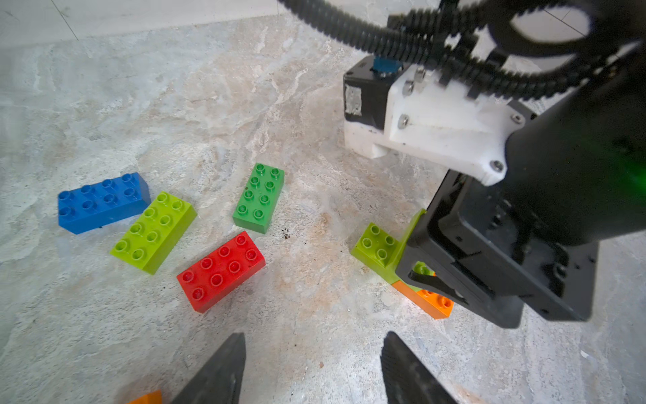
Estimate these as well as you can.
the lime brick seen at [144, 246] horizontal offset from tool tip: Left by 14 centimeters.
the blue brick seen at [95, 205] alignment move from the gripper's centerline: Left by 19 centimeters, then up by 1 centimeter.
the orange brick seen at [434, 303] left-right relation to gripper: Right.
the orange brick seen at [434, 303] ahead of fingertips along the approach axis: 7 centimeters.
